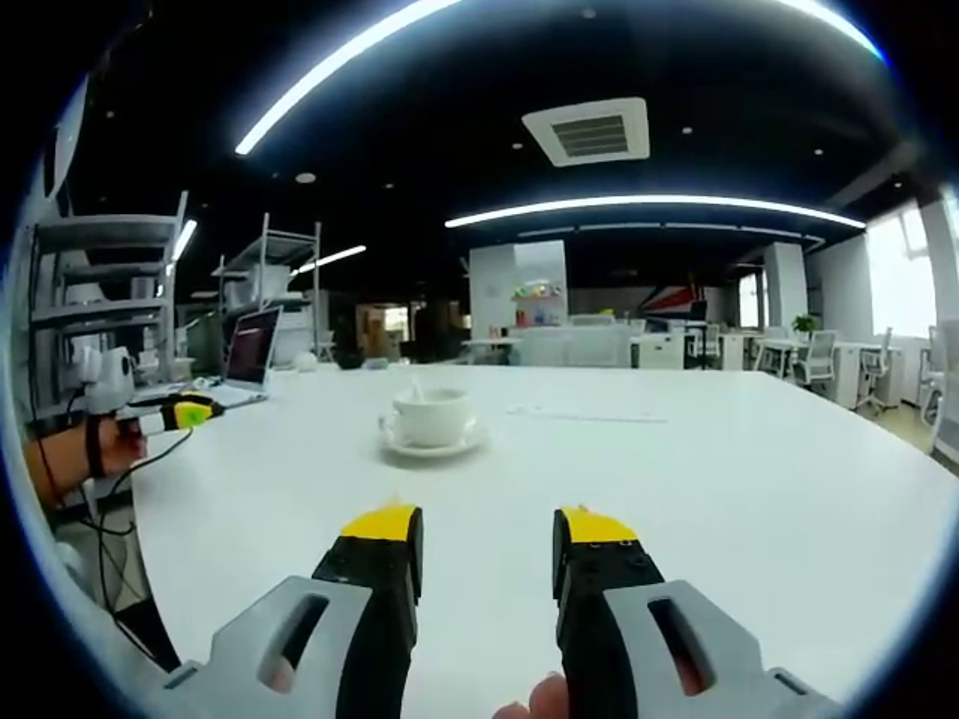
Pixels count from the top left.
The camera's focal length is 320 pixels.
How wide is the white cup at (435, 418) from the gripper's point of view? 0.09 metres.
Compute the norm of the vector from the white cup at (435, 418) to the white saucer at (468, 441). 0.06 metres.
